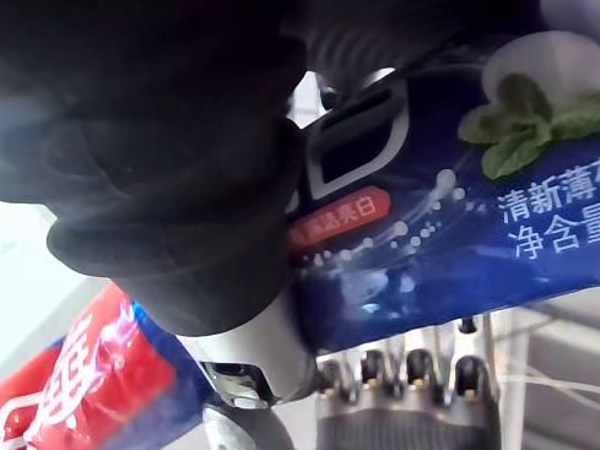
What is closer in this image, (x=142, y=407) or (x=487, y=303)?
(x=487, y=303)

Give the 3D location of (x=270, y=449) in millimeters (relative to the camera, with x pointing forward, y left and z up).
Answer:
(95, 8, -59)

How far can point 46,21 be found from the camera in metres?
0.04

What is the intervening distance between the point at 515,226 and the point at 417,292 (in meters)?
0.02

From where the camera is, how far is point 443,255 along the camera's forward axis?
2.71 inches

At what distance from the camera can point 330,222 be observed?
77mm

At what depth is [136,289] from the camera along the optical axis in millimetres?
64

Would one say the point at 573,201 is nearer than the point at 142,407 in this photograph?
Yes

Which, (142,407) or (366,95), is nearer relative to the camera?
(366,95)

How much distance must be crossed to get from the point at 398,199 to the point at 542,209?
0.080ft

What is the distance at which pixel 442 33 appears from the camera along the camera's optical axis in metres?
0.07

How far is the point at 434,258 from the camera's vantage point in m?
0.07

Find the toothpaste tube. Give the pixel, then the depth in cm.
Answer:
(470, 216), 6.6 cm

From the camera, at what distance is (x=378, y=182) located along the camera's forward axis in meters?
0.07

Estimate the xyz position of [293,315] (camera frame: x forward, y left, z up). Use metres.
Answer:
(0.081, 0.001, -0.020)

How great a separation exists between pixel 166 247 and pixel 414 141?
0.05 meters

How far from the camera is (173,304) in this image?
66 millimetres

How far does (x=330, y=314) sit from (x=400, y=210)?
0.03 metres
